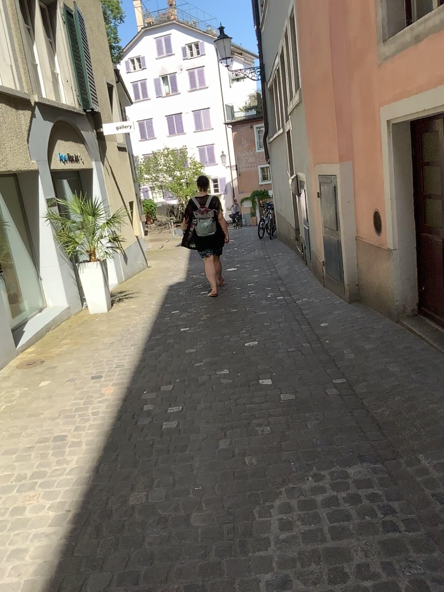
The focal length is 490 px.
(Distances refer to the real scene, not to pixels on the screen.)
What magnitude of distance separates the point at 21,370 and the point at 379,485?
11.3 ft

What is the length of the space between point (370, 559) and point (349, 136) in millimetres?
3800

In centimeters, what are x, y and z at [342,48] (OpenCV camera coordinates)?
(112, -230, 463)

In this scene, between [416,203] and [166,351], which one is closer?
[416,203]

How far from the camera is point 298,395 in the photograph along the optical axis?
3270 millimetres

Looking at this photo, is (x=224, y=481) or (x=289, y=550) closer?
(x=289, y=550)

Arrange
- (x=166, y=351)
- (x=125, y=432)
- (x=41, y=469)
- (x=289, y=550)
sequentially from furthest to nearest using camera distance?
(x=166, y=351) > (x=125, y=432) > (x=41, y=469) > (x=289, y=550)

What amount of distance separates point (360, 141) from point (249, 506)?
11.1 feet

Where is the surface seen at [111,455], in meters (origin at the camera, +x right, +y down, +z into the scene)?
(-0.62, 0.90, 2.75)

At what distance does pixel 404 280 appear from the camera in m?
4.17

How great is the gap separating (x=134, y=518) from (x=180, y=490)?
0.85ft

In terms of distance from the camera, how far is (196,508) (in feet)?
7.25

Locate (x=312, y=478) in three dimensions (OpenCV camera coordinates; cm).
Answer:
(42, 87, 233)

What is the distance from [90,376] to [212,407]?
131 cm

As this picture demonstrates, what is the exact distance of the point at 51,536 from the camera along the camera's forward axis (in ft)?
7.00

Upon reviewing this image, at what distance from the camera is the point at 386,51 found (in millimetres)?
3686

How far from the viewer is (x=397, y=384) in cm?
318

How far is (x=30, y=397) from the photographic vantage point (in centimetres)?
378

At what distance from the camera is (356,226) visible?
4.85 metres

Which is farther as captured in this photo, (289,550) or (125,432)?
(125,432)

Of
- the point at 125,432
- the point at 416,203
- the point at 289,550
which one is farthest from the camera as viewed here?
the point at 416,203

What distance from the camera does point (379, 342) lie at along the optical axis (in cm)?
400

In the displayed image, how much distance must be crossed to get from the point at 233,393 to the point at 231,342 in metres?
1.14
